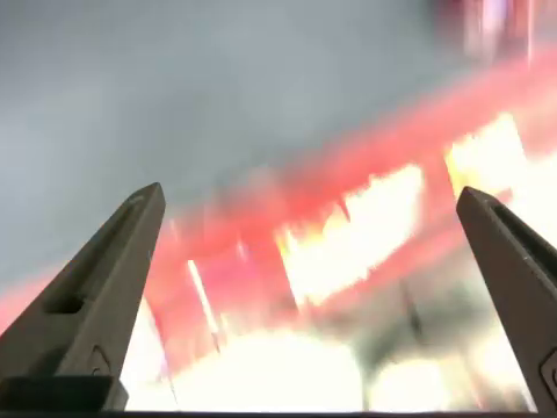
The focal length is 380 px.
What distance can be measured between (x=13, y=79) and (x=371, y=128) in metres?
0.205

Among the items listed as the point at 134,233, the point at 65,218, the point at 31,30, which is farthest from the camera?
the point at 31,30

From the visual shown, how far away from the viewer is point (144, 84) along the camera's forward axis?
0.686 ft

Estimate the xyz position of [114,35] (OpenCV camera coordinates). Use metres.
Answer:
(-0.096, -0.101, 0.222)

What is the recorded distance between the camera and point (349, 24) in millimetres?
209

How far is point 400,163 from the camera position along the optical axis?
205mm

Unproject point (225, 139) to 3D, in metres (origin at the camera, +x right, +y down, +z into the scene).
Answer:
(-0.027, -0.035, 0.193)

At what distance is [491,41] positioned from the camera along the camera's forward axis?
20.0 centimetres

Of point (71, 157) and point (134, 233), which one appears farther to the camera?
point (71, 157)

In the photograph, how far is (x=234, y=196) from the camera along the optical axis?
0.618 ft

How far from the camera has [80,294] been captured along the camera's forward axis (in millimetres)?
80

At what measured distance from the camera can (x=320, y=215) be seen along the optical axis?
8.11 inches

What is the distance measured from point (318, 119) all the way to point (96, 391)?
0.159m

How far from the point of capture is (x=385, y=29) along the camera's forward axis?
0.205 meters

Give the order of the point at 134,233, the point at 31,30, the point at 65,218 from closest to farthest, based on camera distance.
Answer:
the point at 134,233, the point at 65,218, the point at 31,30

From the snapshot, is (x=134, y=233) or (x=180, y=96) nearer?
(x=134, y=233)

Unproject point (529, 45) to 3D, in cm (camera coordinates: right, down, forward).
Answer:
(13.5, -8.8, 20.1)

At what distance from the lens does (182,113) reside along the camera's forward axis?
201mm

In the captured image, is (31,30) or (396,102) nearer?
(396,102)

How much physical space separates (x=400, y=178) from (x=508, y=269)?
0.120m

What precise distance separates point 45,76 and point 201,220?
0.128m

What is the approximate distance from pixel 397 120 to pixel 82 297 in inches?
6.56
